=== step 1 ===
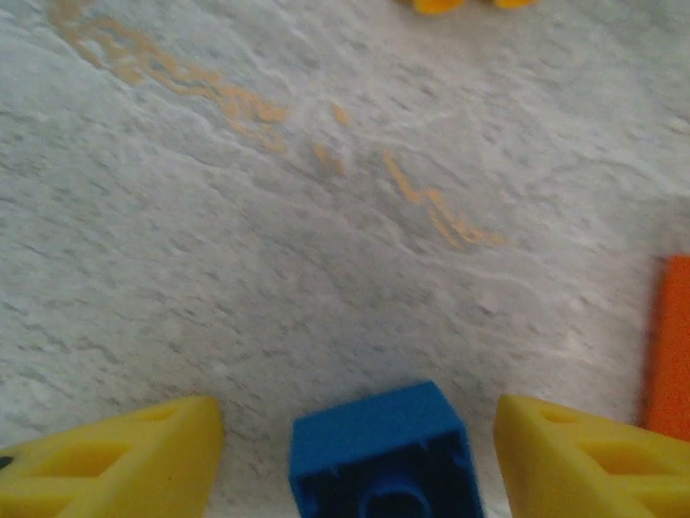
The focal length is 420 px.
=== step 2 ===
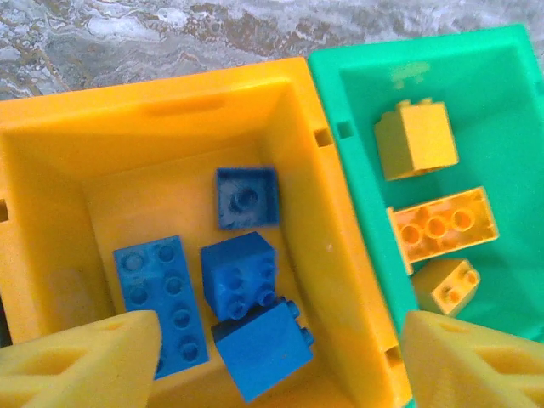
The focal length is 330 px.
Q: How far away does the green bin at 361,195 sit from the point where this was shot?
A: 130 mm
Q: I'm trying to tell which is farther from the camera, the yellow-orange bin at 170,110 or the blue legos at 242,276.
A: the blue legos
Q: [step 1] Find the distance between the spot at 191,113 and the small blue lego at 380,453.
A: 76 mm
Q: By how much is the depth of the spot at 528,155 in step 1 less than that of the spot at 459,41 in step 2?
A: 62 mm
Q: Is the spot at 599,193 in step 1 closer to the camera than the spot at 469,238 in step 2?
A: yes
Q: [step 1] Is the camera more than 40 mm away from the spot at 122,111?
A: yes
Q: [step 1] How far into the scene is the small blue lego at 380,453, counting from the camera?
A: 77 mm
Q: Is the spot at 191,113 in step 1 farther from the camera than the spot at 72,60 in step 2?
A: no
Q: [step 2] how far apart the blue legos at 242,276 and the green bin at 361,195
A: 69 mm
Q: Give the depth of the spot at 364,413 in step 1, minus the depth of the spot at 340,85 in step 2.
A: -48 mm
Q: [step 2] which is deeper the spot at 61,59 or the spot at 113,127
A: the spot at 61,59
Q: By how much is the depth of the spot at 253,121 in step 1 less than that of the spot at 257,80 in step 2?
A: 41 mm
